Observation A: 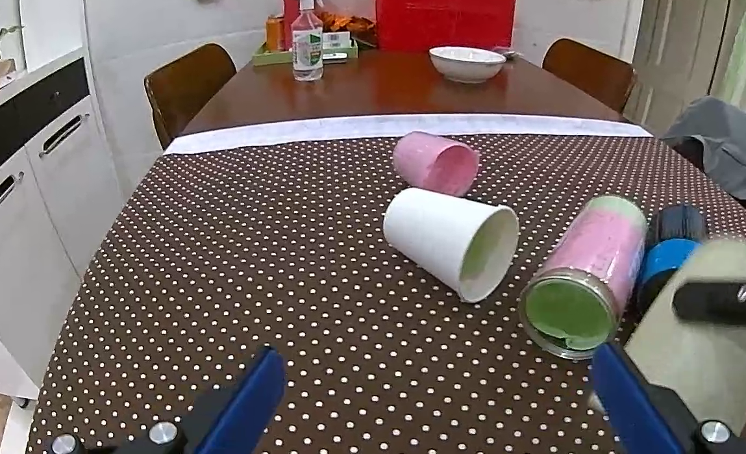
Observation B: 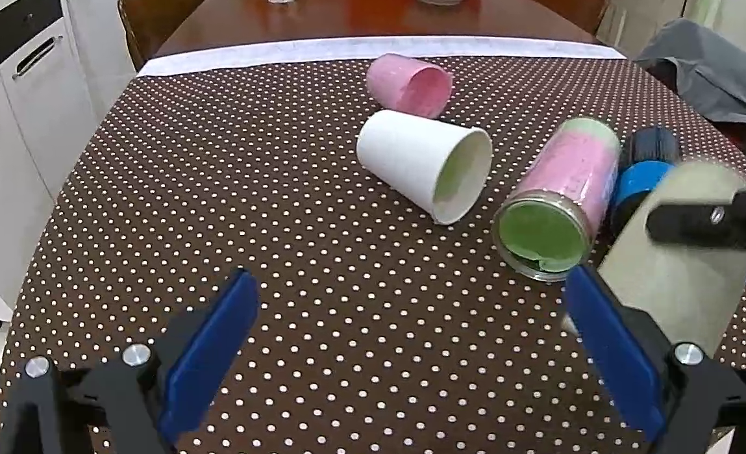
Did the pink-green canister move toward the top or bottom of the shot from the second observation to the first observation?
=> Bottom.
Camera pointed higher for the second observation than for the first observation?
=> No.
